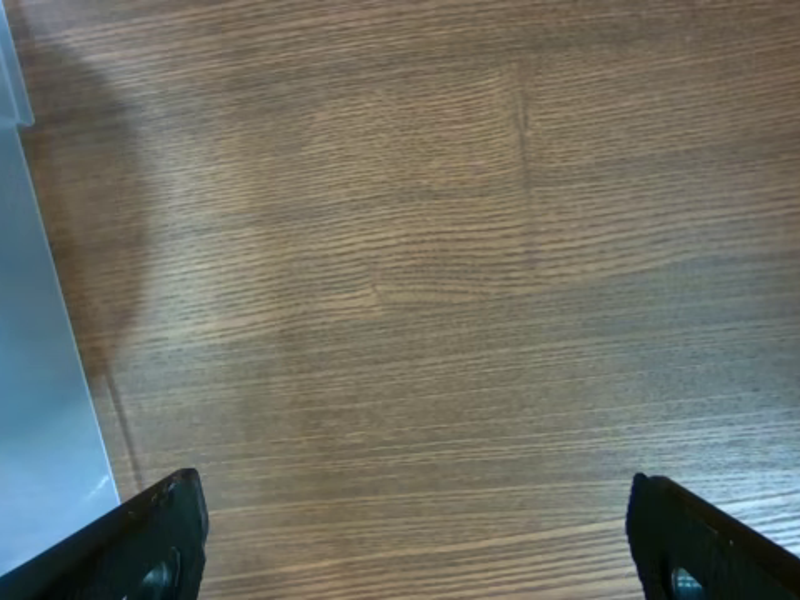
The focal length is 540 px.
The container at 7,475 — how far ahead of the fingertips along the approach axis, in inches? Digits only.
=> 5.2
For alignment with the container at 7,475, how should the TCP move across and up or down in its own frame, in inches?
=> 8.3 left; 4.7 down
